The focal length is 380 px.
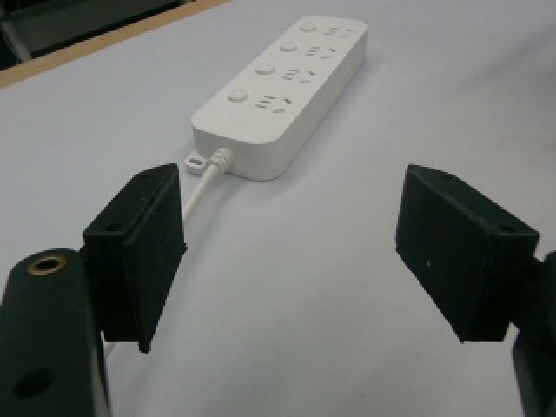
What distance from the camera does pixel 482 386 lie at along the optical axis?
6.30 inches

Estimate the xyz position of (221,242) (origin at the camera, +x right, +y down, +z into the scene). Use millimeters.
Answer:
(-33, 20, 221)

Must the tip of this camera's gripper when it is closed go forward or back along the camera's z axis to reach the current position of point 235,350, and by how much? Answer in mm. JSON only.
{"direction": "forward", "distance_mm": 64}

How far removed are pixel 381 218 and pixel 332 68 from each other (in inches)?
5.26

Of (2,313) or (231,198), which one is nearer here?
(2,313)

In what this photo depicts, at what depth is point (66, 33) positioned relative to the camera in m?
1.55

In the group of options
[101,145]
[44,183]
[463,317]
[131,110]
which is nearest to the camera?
[463,317]

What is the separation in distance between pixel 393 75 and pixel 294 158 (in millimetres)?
144

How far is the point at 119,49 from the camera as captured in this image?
421 mm

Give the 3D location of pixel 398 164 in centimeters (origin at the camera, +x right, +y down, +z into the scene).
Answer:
(8.2, -3.0, 25.9)

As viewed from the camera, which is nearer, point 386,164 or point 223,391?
point 223,391

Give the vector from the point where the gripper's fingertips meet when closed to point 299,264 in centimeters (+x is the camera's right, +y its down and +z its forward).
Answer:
(0.6, 2.9, 9.5)

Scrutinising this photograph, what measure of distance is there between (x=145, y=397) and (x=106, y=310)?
10.8 cm

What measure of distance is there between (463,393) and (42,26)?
6.090 ft

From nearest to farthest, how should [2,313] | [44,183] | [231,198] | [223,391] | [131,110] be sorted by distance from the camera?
[2,313] → [223,391] → [231,198] → [44,183] → [131,110]

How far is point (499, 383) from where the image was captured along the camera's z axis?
0.526ft

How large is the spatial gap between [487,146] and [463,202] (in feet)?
0.70

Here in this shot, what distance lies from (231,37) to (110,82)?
0.14 metres

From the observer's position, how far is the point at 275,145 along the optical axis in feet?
0.78

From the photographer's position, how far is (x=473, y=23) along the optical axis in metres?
0.41

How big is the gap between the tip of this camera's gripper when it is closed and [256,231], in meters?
0.12

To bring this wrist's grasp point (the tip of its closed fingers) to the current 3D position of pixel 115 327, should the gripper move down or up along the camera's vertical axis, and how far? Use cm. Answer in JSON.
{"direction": "down", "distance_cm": 2.3}

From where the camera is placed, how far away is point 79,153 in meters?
0.29

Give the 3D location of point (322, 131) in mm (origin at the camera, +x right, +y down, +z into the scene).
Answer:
(33, -59, 290)

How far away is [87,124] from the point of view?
0.32 metres

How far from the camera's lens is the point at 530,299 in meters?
0.07
